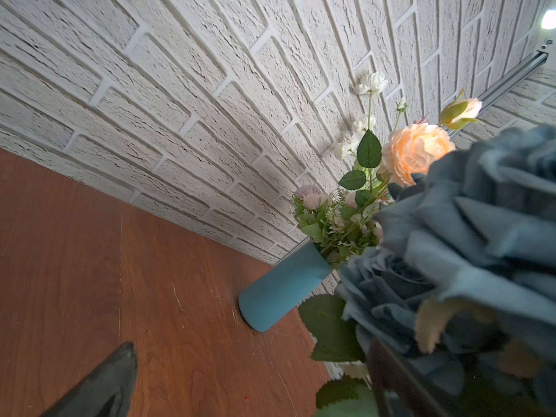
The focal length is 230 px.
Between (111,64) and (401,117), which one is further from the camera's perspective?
(401,117)

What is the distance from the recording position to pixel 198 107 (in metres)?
0.425

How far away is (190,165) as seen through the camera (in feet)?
1.604

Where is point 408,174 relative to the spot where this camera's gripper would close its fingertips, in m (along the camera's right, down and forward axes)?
(0.153, -0.089, 0.186)

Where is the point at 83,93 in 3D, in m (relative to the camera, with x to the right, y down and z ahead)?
(-0.295, -0.162, 0.329)

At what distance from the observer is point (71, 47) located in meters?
0.295

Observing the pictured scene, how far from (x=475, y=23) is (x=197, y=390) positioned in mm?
855

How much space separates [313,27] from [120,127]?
37.2cm

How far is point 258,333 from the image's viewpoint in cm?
51.8

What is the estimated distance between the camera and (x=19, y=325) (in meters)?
0.202

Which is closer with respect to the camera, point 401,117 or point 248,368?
point 248,368

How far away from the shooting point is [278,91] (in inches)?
18.64

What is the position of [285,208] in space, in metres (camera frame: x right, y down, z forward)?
(0.018, 0.002, 0.729)

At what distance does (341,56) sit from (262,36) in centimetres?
17.2

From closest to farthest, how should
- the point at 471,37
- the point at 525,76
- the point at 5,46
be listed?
the point at 5,46 → the point at 471,37 → the point at 525,76

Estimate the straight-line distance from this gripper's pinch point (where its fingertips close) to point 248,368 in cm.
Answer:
40.5

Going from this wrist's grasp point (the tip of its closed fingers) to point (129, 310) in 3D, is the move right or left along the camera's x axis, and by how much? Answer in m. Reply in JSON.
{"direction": "left", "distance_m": 0.200}

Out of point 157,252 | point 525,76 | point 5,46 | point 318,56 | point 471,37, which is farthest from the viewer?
point 525,76

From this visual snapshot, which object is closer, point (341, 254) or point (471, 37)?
point (341, 254)

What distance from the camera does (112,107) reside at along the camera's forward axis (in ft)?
1.174

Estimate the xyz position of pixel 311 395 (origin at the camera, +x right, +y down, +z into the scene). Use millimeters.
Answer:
(75, 403, 534)

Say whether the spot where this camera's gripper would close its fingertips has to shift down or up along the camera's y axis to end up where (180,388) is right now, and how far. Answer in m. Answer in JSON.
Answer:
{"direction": "down", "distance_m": 0.173}

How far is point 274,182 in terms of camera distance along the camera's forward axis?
2.090 ft

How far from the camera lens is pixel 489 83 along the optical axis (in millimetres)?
739

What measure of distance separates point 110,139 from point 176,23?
20.6cm

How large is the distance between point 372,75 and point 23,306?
0.646m

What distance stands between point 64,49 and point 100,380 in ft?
1.348
